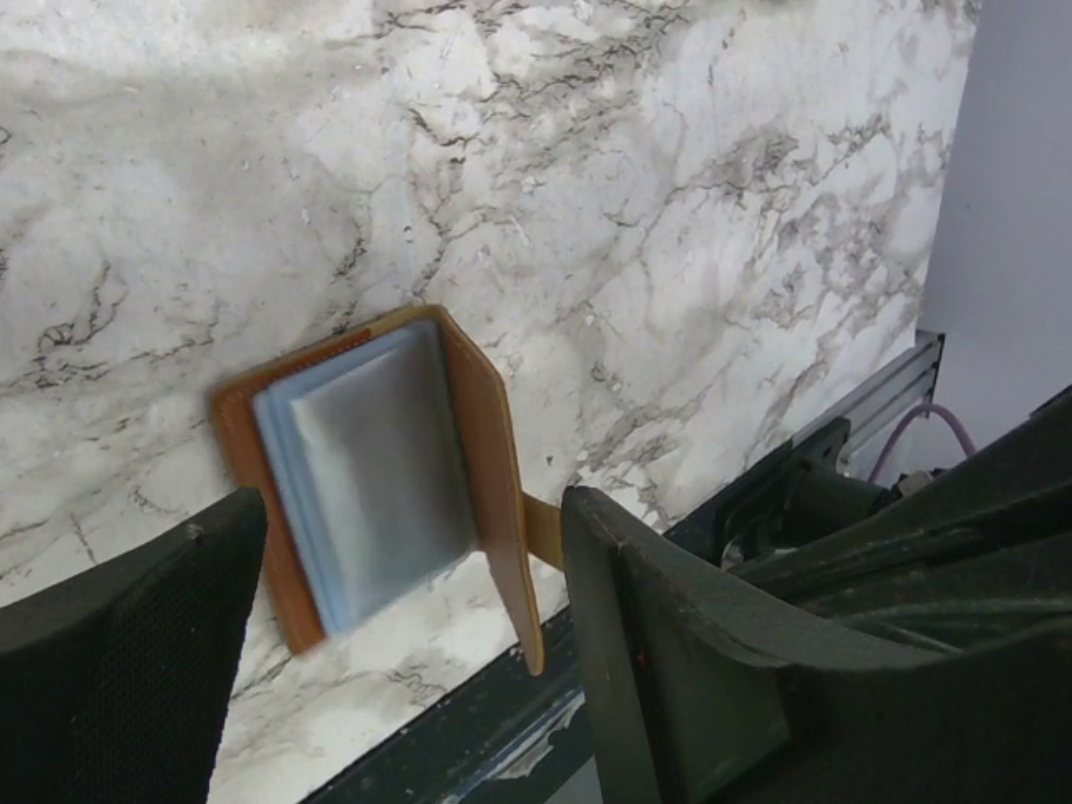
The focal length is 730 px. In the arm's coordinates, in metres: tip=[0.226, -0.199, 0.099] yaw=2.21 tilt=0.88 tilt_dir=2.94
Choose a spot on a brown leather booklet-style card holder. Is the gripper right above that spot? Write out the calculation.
Brown leather booklet-style card holder: pixel (516, 520)
Where the gripper would land: (213, 399)
Error right in the picture ≈ 0.063 m
Error up in the picture ≈ -0.037 m
Picture right, in the arm's axes = (cos(yaw), sin(yaw)) = (cos(2.21), sin(2.21)) = (-0.597, 0.803)
Picture up, in the arm's axes = (-sin(yaw), cos(yaw)) = (-0.803, -0.597)
Move = error right · picture right + error up · picture up = 0.063 · (-0.597, 0.803) + (-0.037) · (-0.803, -0.597) = (-0.008, 0.073) m
Target = tip + move = (0.226, -0.199) + (-0.008, 0.073) = (0.218, -0.126) m
Distance to move = √((-0.008)² + 0.073²) = 0.073 m
Lined up (within 0.02 m)? 0.073 ≥ 0.02, so no
